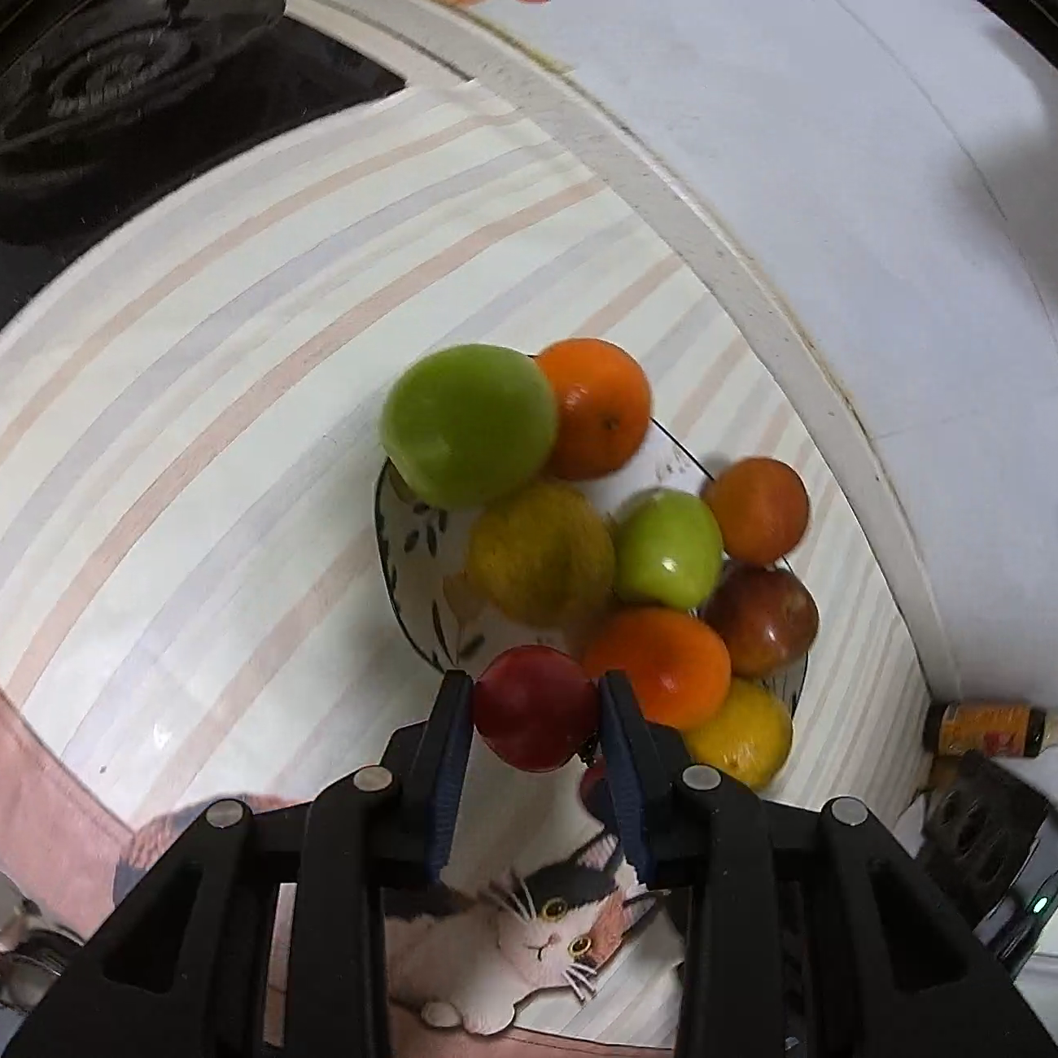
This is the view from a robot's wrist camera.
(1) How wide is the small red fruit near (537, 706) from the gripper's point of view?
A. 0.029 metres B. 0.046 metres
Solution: A.
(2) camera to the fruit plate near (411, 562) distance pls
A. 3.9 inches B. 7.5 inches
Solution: B.
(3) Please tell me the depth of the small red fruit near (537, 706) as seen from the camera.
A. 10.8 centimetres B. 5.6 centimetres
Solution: A.
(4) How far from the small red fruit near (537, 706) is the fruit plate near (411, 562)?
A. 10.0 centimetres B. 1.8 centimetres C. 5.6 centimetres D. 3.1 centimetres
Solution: A.
